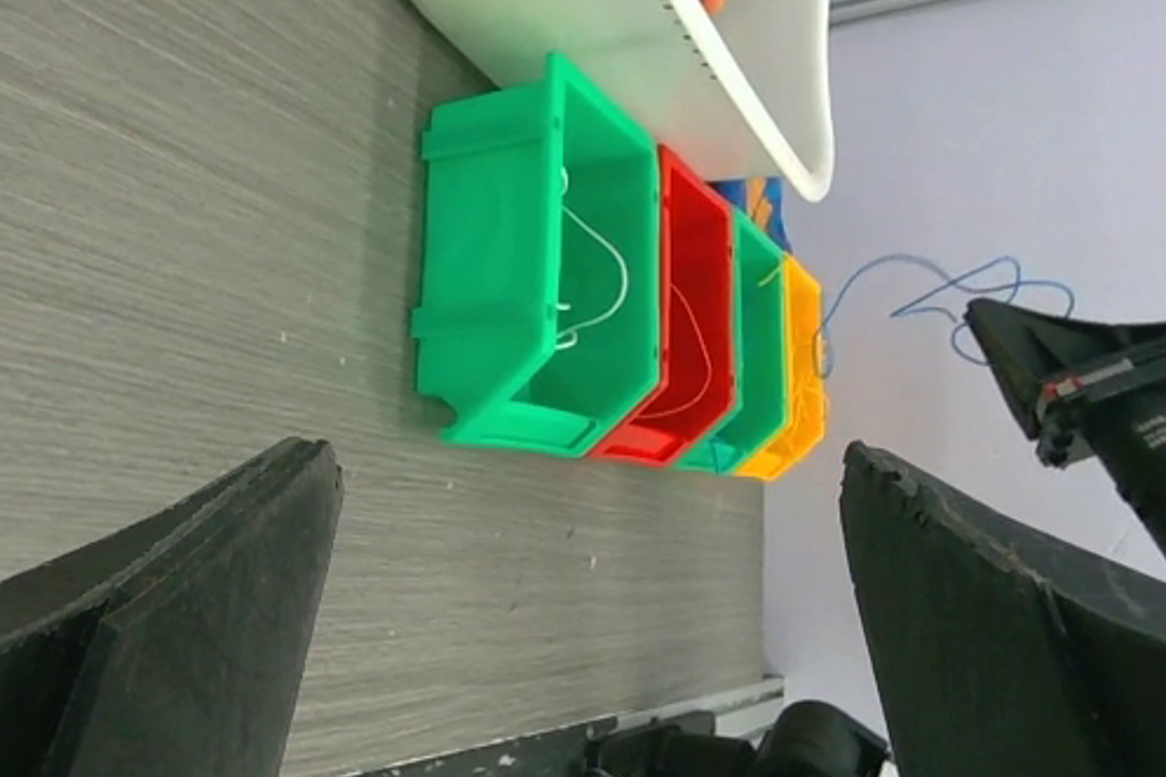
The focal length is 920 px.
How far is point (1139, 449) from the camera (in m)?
0.471
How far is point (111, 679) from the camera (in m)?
0.081
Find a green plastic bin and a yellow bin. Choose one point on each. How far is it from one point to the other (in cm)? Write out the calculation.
Green plastic bin: pixel (540, 339), depth ≈ 39.6 cm
Yellow bin: pixel (763, 468), depth ≈ 78.6 cm
Difference in the image plane ≈ 19.3 cm
Depth difference = 78.6 - 39.6 = 39.0 cm
Distance = sqrt(difference in the image plane^2 + depth difference^2) = sqrt(19.3^2 + 39.0^2) = 43.5 cm
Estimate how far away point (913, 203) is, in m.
0.961
